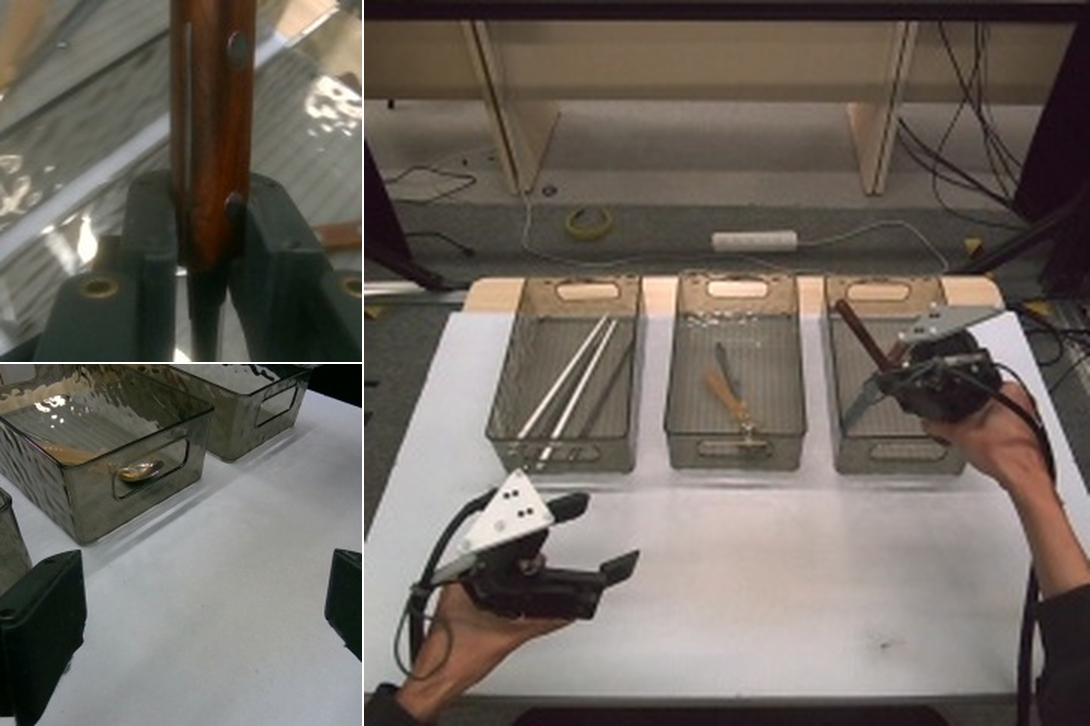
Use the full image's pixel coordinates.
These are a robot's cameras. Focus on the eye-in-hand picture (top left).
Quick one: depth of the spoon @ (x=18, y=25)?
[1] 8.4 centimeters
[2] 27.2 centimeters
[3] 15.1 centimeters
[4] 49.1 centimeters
2

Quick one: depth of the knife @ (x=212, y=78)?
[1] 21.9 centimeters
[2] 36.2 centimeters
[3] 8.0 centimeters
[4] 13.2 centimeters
3

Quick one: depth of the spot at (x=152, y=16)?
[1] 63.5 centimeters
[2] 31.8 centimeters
2

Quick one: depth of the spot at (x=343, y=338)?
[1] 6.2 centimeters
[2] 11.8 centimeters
1

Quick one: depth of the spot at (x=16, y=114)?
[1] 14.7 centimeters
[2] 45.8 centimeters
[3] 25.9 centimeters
3

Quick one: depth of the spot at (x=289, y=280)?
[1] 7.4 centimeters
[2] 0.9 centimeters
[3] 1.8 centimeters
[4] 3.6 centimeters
1

